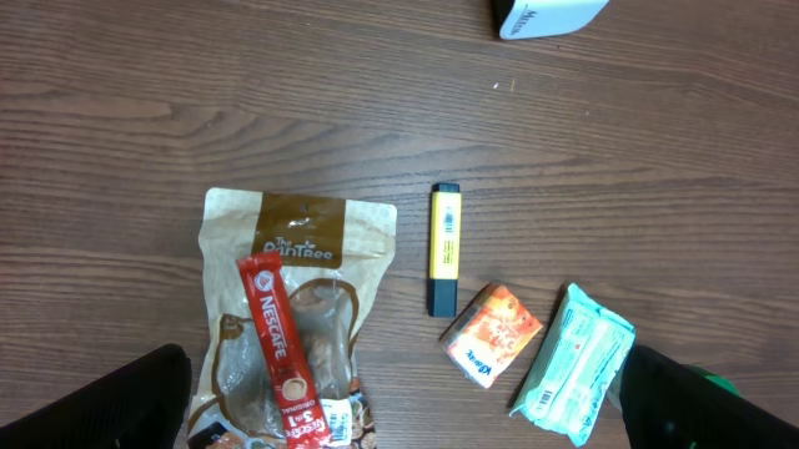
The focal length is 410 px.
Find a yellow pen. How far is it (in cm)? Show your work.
Location: (445, 247)
Opposite edges: (441, 317), (446, 183)
Span in pixels = sqrt((446 - 441)**2 + (317 - 183)**2) = 134 px
Physical span ~ 11.6 cm
Depth = focal length * physical span / span in pixels = 410 * 11.6 / 134 = 35.5 cm
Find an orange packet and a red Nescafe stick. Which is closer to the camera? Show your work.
Orange packet: pixel (492, 333), depth ~ 34.5 cm
Red Nescafe stick: pixel (281, 362), depth ~ 30.3 cm
Depths: 30.3 < 34.5
Closer to the camera: red Nescafe stick
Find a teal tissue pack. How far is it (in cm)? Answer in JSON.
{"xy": [574, 362], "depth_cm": 36.3}
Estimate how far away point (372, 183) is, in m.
0.354
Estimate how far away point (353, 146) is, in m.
0.351
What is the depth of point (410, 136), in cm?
36.0
